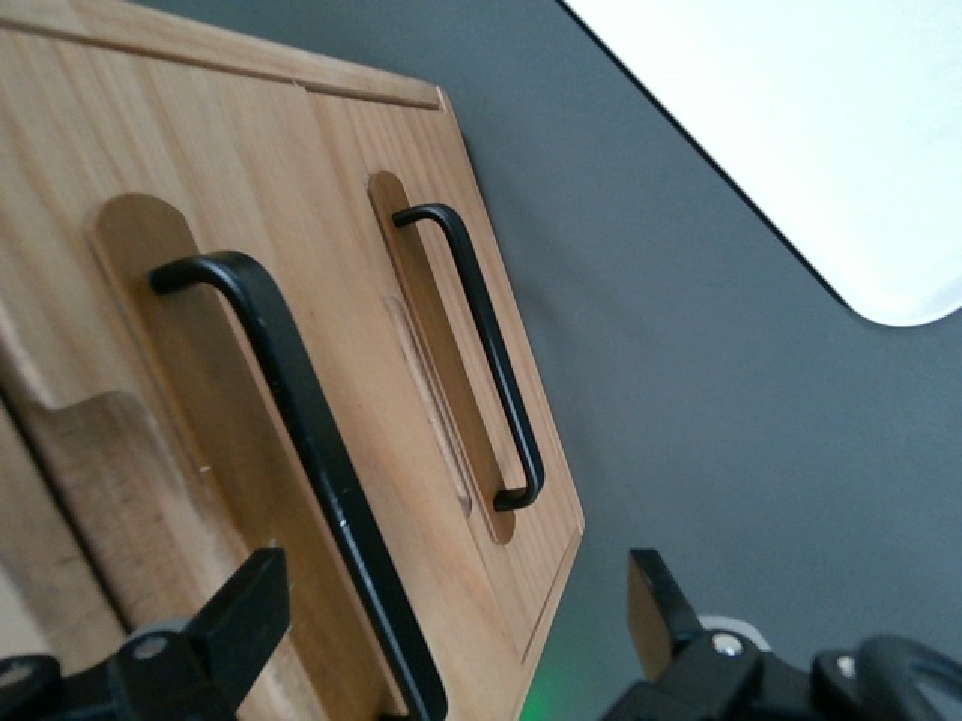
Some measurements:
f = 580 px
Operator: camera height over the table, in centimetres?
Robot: 38.9 centimetres.
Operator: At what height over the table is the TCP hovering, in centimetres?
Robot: 27.4 centimetres.
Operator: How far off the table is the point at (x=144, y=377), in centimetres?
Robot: 29.1 centimetres.
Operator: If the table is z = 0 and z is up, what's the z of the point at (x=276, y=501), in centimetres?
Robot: 27.0 centimetres.
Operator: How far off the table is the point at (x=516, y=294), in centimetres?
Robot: 0.0 centimetres.
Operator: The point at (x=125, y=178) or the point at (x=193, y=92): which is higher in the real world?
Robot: The point at (x=125, y=178).
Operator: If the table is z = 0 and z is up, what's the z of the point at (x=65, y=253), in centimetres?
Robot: 29.5 centimetres.
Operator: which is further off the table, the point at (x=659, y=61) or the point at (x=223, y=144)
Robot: The point at (x=223, y=144).
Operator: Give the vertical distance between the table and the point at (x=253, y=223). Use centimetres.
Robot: 22.9 centimetres.
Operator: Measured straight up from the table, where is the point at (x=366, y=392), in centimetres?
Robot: 20.3 centimetres.
